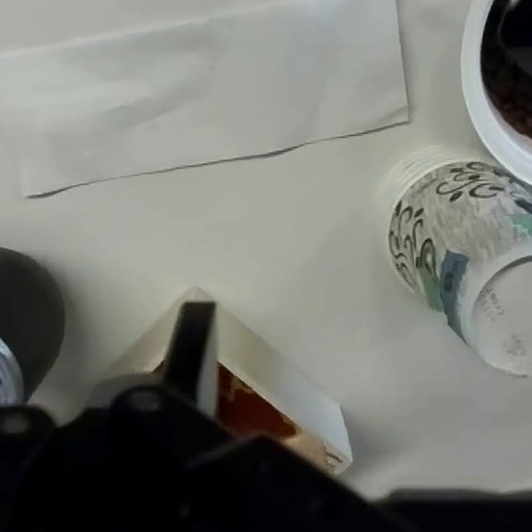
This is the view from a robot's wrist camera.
Edge to edge, how wide is the white napkin? Report lengths in centimetres.

8.0 cm

Estimate the camera's range to the white napkin. Report lengths in centimetres.

42.2 cm

How long is the white napkin at its longest point? Report lengths in centimetres.

23.3 cm

